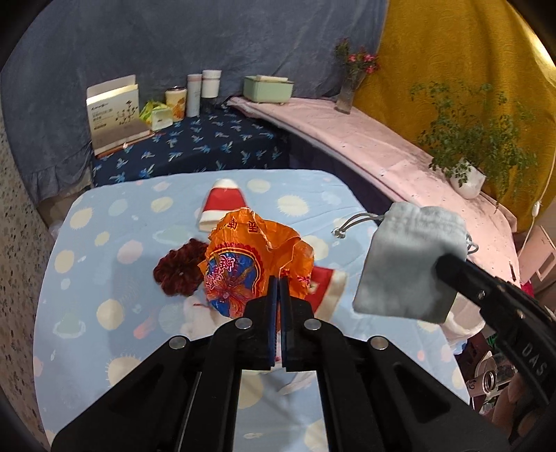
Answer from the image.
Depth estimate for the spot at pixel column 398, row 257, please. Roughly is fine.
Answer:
128 mm.
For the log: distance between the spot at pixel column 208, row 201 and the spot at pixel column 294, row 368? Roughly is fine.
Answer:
308 mm.
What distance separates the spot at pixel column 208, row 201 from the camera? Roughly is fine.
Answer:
333 mm.
